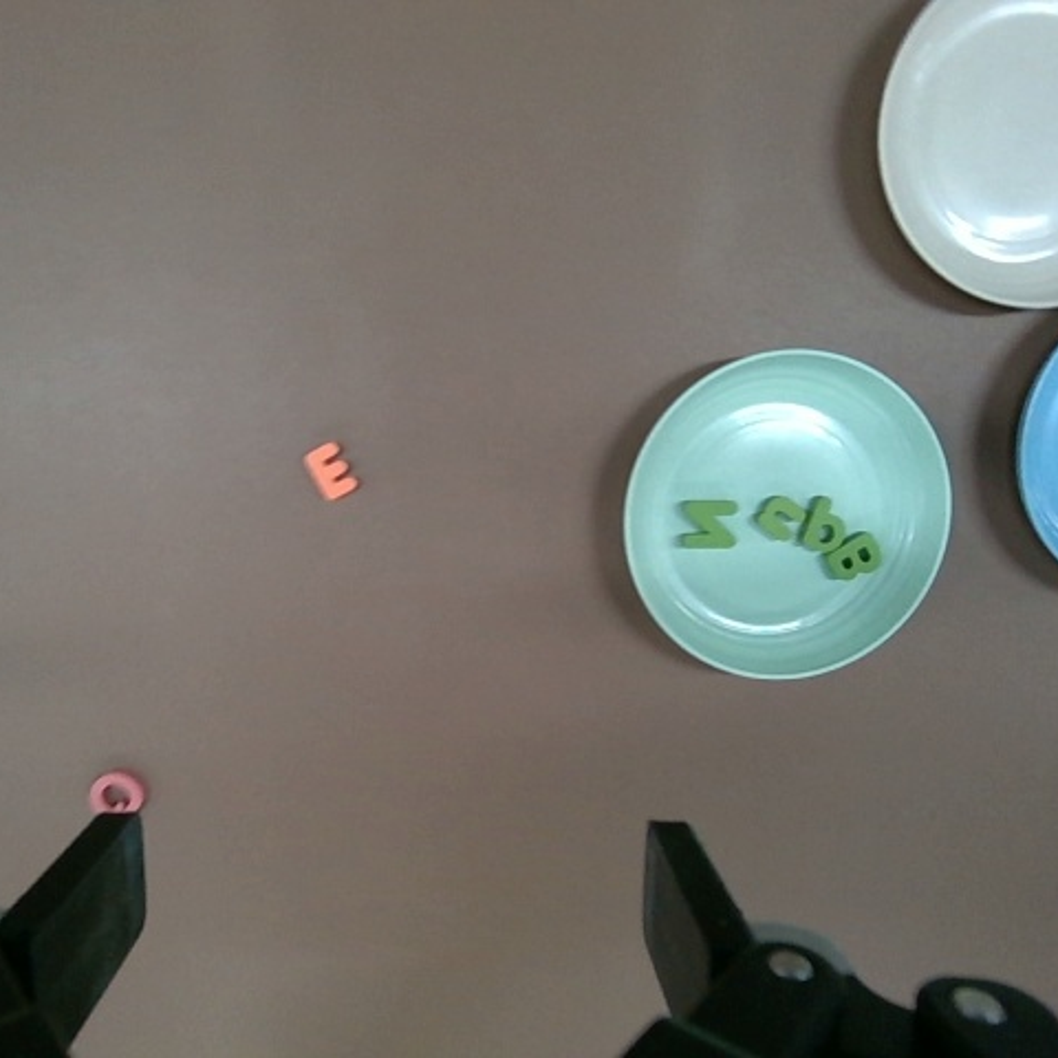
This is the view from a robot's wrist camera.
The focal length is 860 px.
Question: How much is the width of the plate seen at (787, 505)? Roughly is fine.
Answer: 8 inches

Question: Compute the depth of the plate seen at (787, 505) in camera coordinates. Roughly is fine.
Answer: 21 inches

